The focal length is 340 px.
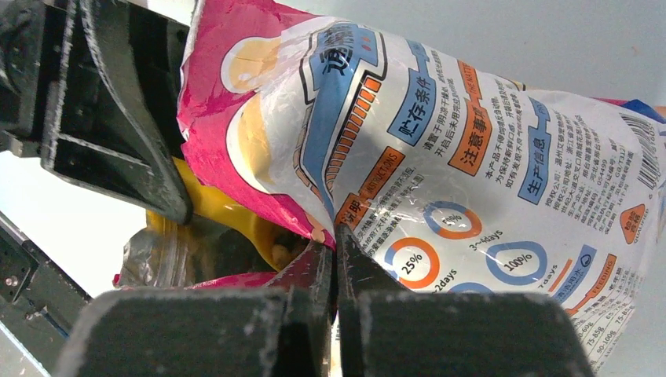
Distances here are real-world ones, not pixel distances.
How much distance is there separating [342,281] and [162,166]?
13.5 cm

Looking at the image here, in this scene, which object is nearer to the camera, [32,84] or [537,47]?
[32,84]

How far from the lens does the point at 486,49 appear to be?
0.331 metres

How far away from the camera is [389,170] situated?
0.130 metres

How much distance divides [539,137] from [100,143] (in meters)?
0.219

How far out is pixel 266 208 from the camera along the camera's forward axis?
0.387ft

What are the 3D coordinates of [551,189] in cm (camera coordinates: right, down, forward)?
(9.5, 0.0, 14.8)

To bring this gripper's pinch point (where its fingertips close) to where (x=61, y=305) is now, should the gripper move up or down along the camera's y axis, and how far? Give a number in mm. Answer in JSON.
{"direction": "down", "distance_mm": 141}

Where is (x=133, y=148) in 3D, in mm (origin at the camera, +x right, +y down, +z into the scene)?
(-108, -21, 179)

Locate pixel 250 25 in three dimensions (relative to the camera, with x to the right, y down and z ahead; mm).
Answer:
(-32, -62, 127)

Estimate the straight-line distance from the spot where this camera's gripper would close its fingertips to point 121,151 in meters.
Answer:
0.123

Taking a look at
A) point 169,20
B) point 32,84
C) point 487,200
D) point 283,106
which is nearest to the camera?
point 283,106

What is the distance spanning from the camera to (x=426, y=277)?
14.5 cm

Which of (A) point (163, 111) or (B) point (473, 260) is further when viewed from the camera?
(A) point (163, 111)

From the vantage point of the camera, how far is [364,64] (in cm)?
11.7

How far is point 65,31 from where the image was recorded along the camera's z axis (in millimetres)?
164

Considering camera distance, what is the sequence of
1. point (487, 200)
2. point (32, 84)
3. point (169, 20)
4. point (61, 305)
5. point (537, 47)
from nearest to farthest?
point (487, 200) < point (32, 84) < point (169, 20) < point (537, 47) < point (61, 305)

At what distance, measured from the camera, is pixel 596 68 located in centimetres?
30.8

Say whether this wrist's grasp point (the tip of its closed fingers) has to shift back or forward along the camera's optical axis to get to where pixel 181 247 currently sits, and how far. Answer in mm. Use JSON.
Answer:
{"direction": "forward", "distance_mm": 43}

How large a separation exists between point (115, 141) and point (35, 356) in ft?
1.583

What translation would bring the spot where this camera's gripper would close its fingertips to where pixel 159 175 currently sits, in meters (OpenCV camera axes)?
(-0.092, -0.025, 0.029)

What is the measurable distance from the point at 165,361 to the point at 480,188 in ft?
0.426

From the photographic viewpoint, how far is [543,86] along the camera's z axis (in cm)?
31.8

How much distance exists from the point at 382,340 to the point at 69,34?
209mm

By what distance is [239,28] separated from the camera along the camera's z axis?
12.6 centimetres

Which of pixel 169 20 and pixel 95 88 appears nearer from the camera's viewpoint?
pixel 95 88

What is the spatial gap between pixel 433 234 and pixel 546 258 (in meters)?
0.056
